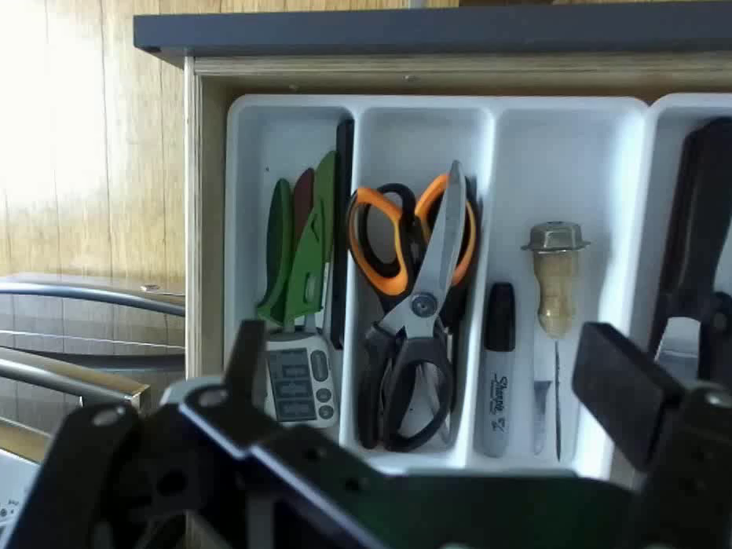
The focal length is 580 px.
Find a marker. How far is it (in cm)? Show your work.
Position in the image: (498, 332)
Opposite edges: (491, 456), (501, 283)
Apparent size = √((501 − 491)² + (456 − 283)²) = 173 px
True size ≈ 13.8 cm
Depth = focal length × true size / apparent size = 580 × 13.8 / 173 = 46.3 cm
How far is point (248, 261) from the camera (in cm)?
46.2
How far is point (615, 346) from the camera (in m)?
0.14
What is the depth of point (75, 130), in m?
1.33
